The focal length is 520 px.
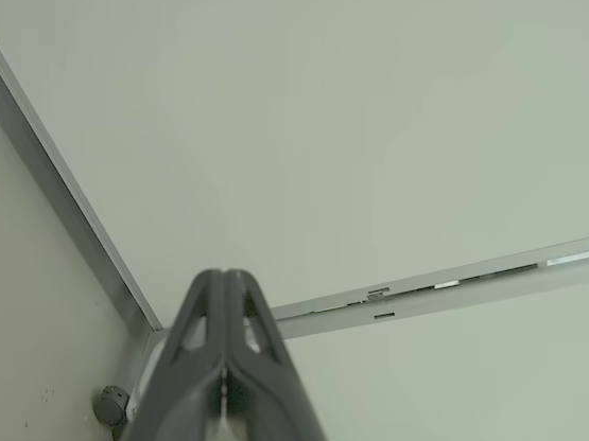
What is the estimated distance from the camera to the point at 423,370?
3.283 ft

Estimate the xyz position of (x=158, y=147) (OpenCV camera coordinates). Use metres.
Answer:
(-0.202, -0.110, 0.768)

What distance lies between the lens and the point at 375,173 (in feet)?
2.614

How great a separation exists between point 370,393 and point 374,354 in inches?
4.23

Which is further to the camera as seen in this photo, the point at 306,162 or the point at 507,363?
the point at 507,363

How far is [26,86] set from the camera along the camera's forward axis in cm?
71.5

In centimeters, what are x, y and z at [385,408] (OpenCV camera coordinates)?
(18.3, 37.8, 105.9)

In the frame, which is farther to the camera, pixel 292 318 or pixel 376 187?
pixel 292 318

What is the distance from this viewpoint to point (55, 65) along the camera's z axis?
0.701 m

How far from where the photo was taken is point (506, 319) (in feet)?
3.078

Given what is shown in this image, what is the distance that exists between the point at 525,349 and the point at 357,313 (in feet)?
0.996

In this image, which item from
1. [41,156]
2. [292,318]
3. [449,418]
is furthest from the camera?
[449,418]

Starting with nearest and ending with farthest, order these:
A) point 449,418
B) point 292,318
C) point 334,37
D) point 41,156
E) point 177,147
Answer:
point 334,37
point 177,147
point 41,156
point 292,318
point 449,418

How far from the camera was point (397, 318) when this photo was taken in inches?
36.95

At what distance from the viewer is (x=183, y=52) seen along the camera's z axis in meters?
0.699

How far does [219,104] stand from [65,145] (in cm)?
24.9

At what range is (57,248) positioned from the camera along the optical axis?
82.5 cm

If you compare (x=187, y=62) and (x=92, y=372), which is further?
(x=92, y=372)

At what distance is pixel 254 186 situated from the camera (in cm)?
80.5

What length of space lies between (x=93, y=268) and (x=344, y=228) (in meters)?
0.458

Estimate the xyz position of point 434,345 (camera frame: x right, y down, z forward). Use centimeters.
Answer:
(24.9, 22.5, 97.0)

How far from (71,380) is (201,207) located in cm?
34.6

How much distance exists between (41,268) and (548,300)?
2.713ft
